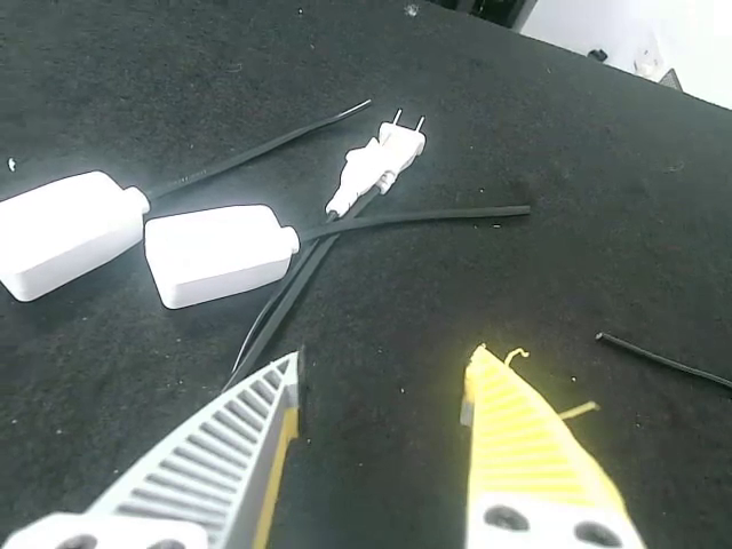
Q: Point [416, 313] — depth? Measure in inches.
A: 8.7 in.
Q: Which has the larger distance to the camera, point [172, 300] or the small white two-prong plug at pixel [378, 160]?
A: The small white two-prong plug at pixel [378, 160].
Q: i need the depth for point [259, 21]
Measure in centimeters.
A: 30.8 cm.
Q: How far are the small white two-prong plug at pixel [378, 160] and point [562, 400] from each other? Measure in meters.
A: 0.134 m.
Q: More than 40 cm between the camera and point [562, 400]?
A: No.
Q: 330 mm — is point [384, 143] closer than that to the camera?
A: Yes.
